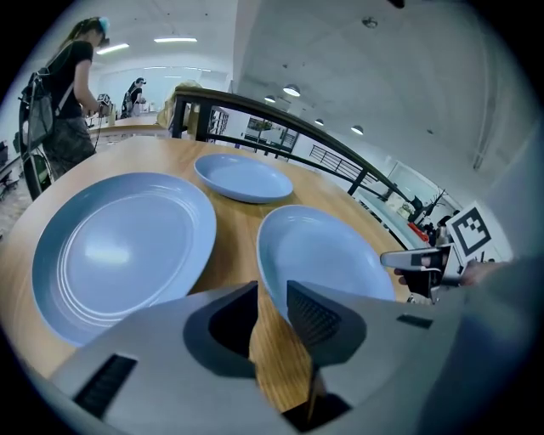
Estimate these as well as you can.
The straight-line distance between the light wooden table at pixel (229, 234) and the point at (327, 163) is 7260 millimeters.
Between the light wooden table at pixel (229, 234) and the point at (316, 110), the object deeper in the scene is the point at (316, 110).
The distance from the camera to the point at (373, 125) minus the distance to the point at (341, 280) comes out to 3247 millimeters.
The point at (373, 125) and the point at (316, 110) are 2716 millimeters apart.
